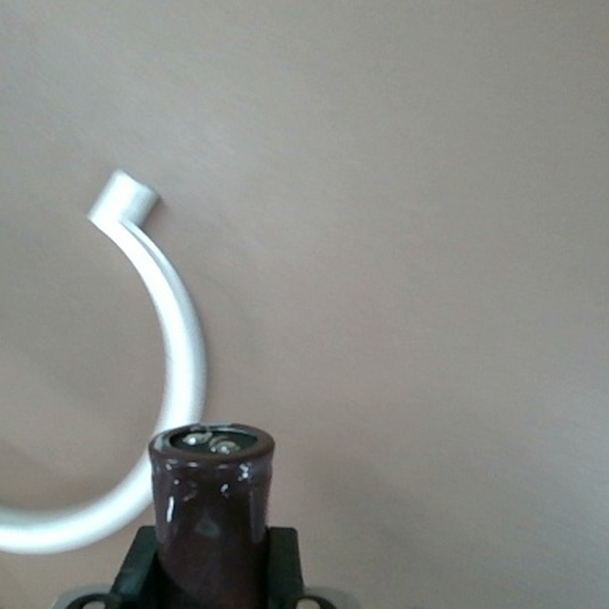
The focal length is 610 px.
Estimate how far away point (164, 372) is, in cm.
28.1
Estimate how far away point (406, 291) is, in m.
0.264
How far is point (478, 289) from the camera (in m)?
0.260
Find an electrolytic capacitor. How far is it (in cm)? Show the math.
Location: (213, 559)
Edge pixels: (161, 563), (266, 563)
Apparent span = 266 - 161 = 105 px
Physical span ≈ 2.4 cm
Depth = focal length · physical span / apparent span = 610 · 2.4 / 105 = 13.9 cm
